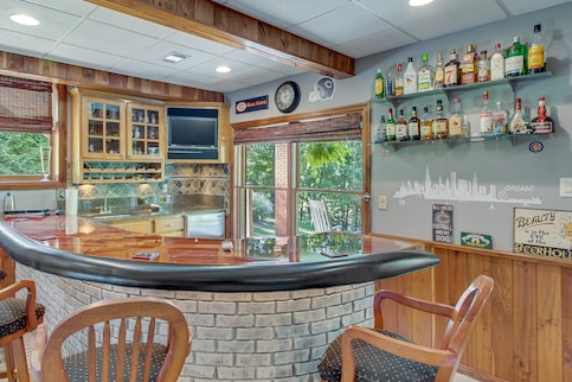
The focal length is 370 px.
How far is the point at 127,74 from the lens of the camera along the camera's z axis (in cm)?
391

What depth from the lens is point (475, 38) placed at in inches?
111

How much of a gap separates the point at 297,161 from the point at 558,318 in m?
2.57

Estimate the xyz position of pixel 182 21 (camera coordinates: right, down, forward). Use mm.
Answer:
(-634, -1037, 2145)

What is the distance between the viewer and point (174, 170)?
200 inches

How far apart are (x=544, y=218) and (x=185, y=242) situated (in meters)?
2.37

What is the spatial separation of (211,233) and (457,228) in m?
3.04

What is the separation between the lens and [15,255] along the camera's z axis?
1978mm

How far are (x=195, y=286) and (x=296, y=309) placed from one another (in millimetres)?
509

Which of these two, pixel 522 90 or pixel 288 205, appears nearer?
pixel 522 90

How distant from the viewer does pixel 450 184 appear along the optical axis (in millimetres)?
3039

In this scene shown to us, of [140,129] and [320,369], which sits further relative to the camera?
[140,129]

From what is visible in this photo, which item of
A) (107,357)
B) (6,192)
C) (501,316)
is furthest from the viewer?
(6,192)

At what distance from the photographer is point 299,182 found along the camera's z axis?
426cm

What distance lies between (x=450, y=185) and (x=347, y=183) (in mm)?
1025

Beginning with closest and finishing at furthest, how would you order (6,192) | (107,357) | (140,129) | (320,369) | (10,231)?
(107,357) < (320,369) < (10,231) < (6,192) < (140,129)

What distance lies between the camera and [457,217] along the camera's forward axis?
3014 mm

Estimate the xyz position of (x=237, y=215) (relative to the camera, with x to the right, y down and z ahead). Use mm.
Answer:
(-680, 327, 5035)

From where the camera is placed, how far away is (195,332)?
1748 millimetres

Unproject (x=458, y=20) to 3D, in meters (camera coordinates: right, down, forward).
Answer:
(1.23, -1.22, 2.70)

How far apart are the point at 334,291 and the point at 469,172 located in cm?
166

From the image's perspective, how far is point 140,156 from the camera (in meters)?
4.42

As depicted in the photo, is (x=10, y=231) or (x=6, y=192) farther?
(x=6, y=192)
